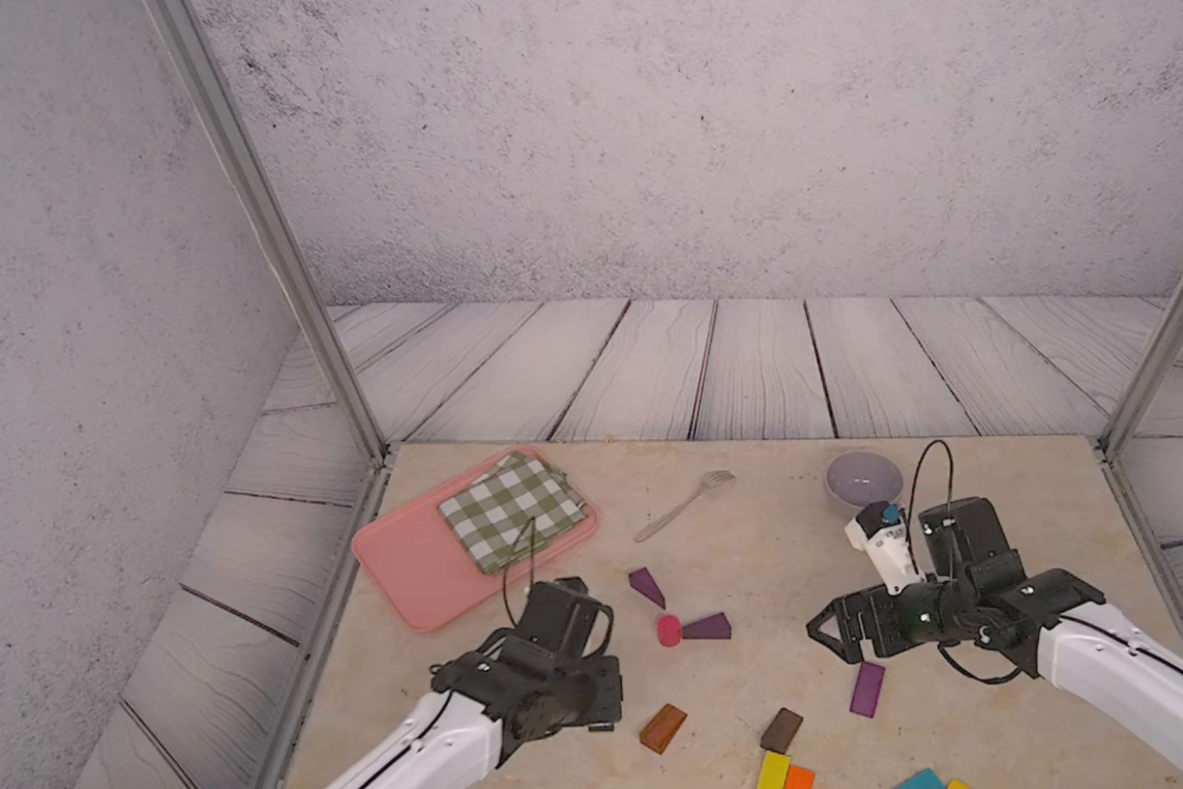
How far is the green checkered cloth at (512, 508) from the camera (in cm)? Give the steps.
Opposite edges: (460, 540), (565, 475)
True size ~ 17.8 cm
Apparent size = sqrt((565 - 460)**2 + (540 - 475)**2) = 123 px
Focal length ~ 780 px
Distance from the camera = focal length * true size / apparent size = 780 * 17.8 / 123 = 112.9 cm
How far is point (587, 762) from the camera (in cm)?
90.5
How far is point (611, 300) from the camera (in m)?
1.081
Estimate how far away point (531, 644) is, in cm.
66.2
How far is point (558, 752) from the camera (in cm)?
91.7
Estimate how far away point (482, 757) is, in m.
0.569
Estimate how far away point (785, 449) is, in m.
1.240
